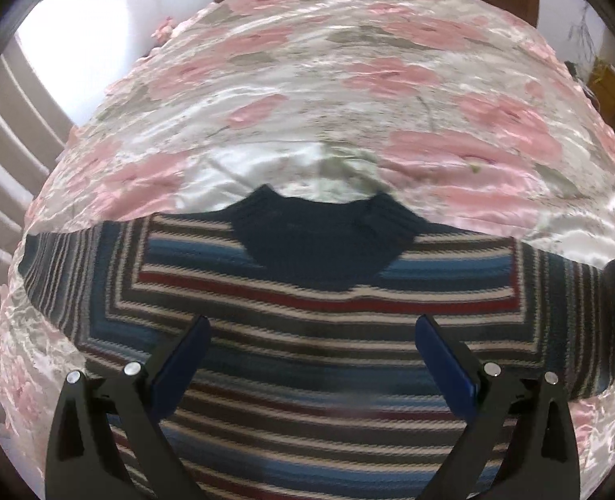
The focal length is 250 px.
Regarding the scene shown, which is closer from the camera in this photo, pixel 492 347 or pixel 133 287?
pixel 492 347

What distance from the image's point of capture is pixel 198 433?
0.534 feet

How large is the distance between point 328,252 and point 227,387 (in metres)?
0.16

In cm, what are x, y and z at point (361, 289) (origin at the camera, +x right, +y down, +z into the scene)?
(4.7, 3.5, 21.3)

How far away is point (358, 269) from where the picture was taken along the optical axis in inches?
8.66

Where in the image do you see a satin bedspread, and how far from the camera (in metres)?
[351, 106], 0.311 metres

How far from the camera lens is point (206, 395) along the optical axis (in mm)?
183

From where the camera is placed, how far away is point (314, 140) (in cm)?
26.0

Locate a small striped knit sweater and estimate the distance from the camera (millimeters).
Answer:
(319,347), 199 millimeters

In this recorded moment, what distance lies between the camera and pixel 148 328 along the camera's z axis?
0.690 feet

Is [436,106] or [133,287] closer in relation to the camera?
[133,287]

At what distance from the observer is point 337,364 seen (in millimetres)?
191

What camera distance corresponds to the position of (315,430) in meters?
0.17

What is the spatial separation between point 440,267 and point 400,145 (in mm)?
148

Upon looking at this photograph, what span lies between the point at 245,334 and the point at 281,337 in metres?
0.03

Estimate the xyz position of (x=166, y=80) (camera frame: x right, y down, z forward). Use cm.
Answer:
(-34.8, -41.6, 43.0)

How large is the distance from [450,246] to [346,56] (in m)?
0.41

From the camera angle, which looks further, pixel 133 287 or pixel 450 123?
pixel 450 123

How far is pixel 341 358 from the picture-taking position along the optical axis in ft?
0.63
